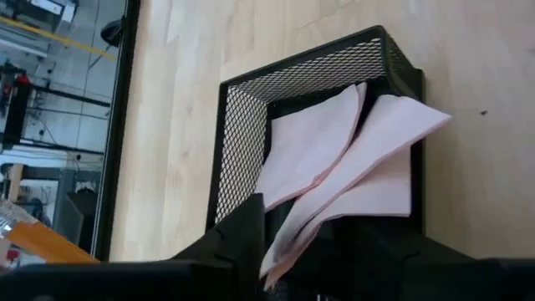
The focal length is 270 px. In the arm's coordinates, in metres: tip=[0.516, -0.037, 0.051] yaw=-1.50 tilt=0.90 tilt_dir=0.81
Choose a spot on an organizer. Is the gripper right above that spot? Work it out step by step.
Organizer: pixel (242, 143)
Going straight down, the gripper lands at: (354, 207)
Gap right in the image ≈ -0.049 m
Gap up in the image ≈ 0.039 m
Image right, in the arm's axes = (cos(yaw), sin(yaw)) = (cos(-1.50), sin(-1.50)) = (0.071, -0.997)
Image up, in the arm's axes = (-sin(yaw), cos(yaw)) = (0.997, 0.071)
Move = gap right × image right + gap up × image up = -0.049 × (0.071, -0.997) + 0.039 × (0.997, 0.071) = (0.035, 0.052) m
Target = tip + move = (0.516, -0.037) + (0.035, 0.052) = (0.551, 0.015) m
Length of the move = √(0.035² + 0.052²) = 0.063 m
Lined up (within 0.02 m)? 0.063 ≥ 0.02, so no
